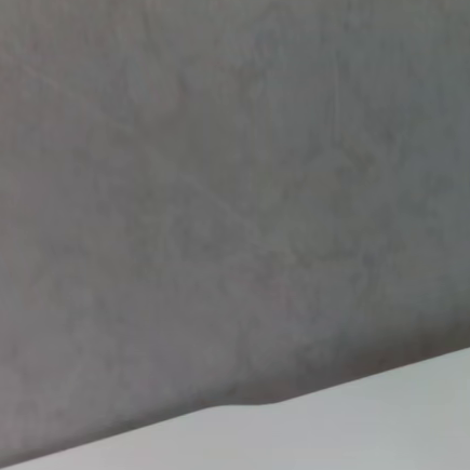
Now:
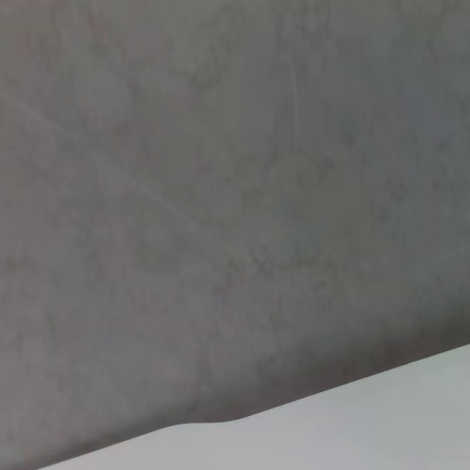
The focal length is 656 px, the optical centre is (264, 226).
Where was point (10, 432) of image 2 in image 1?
[59, 410]
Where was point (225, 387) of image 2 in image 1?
[262, 373]
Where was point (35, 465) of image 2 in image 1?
[81, 441]
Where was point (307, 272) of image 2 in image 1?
[344, 265]
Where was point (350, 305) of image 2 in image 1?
[385, 297]
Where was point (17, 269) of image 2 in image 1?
[70, 255]
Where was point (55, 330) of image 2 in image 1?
[104, 313]
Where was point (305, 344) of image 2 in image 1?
[340, 334]
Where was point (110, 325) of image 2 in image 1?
[155, 311]
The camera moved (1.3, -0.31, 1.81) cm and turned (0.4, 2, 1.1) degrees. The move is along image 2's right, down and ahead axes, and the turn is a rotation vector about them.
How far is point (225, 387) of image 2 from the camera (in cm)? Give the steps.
In image 1: (262, 373)
Lens distortion: small
Corrected for the turn = (262, 373) rotated by (-0.4, -2, -1.1) degrees = (242, 378)
Disparity in x = 242 - 225 = 17 px
Pixels from centre = 242 - 264 = -22 px
Depth = (focal length × move right - pixels from centre × move ahead) / disparity = (656 × 1.3 - (-22) × 1.81) / 17 = (852.8 - (-39.82)) / 17 = 892.62 / 17 = 52.5 cm
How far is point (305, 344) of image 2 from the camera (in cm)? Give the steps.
In image 1: (340, 334)
Lens distortion: small
Corrected for the turn = (340, 334) rotated by (-0.4, -2, -1.1) degrees = (319, 337)
Disparity in x = 319 - 305 = 14 px
Pixels from centre = 319 - 264 = 55 px
Depth = (focal length × move right - pixels from centre × move ahead) / disparity = (656 × 1.3 - 55 × 1.81) / 14 = (852.8 - 99.55) / 14 = 753.25 / 14 = 53.8 cm
